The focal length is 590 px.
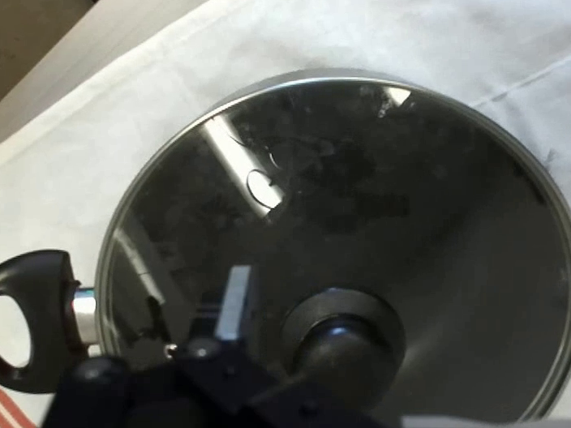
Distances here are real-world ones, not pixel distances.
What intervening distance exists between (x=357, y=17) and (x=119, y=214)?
0.188m

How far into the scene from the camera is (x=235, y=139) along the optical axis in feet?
0.912

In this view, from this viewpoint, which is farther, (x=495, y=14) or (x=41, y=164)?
(x=41, y=164)

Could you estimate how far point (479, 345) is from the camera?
29.5 centimetres

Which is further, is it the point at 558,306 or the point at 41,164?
the point at 41,164

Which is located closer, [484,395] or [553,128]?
[484,395]

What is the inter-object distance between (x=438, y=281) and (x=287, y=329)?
0.077 meters

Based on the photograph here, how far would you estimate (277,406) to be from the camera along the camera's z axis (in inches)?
3.61

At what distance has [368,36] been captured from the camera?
1.209 feet

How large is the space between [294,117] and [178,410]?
184mm

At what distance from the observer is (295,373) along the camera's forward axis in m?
0.258

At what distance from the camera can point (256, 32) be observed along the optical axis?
372 mm

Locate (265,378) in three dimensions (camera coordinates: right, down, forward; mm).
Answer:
(-4, 30, 106)

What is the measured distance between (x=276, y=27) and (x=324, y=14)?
0.030m

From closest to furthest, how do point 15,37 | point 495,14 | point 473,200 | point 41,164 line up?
point 473,200
point 495,14
point 41,164
point 15,37

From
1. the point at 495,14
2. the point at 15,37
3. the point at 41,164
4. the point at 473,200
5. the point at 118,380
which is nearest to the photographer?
the point at 118,380

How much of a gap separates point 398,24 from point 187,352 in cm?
30.2

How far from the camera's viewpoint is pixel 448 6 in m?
0.360

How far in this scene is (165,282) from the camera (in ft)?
0.975

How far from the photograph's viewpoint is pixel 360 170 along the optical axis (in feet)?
0.905

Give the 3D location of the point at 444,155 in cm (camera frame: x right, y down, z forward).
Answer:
(7.3, -2.7, 27.4)

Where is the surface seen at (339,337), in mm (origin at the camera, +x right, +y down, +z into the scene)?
(23, 53, 254)

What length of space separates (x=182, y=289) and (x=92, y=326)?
0.068 meters
